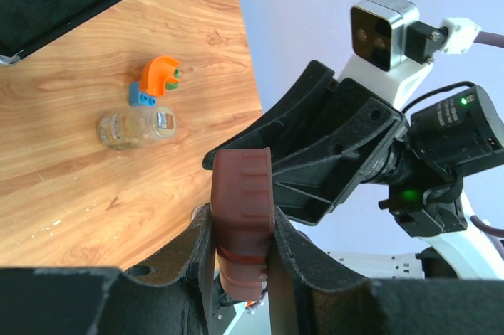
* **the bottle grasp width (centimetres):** 4.4
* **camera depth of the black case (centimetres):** 26.2
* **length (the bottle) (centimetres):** 9.9
